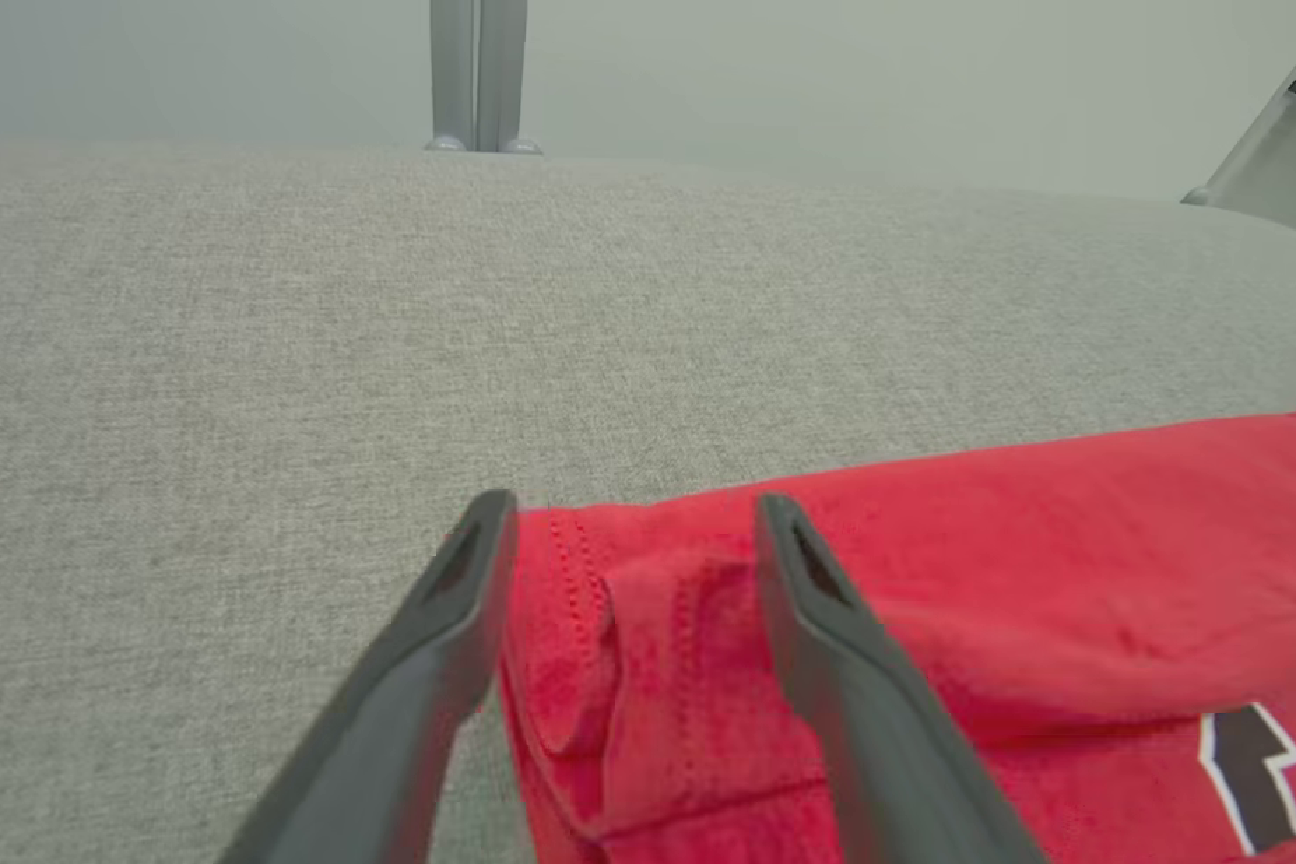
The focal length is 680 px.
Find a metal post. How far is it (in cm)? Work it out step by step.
Pixel: (474, 67)
Opposite edges: (431, 75), (523, 75)
Span in pixels = 523 - 431 = 92 px
Physical span ≈ 7.4 cm
Distance = focal length × physical span / span in pixels = 680 × 7.4 / 92 = 54.7 cm
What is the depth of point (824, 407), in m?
0.20
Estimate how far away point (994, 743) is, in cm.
13.5
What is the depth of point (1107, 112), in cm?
75.9
